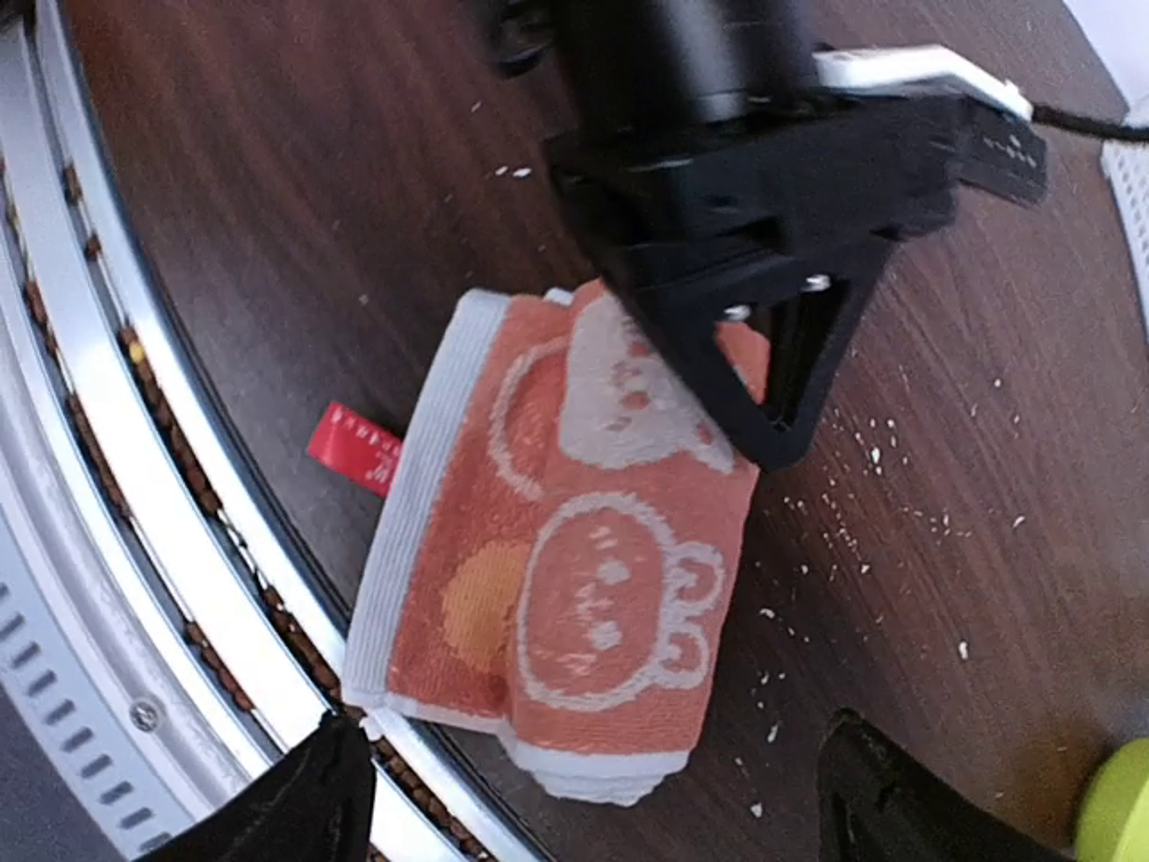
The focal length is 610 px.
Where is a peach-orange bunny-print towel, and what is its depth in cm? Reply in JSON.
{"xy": [548, 579], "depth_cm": 13.6}
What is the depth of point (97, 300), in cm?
15.8
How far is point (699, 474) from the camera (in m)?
0.151
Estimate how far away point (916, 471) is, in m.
0.225
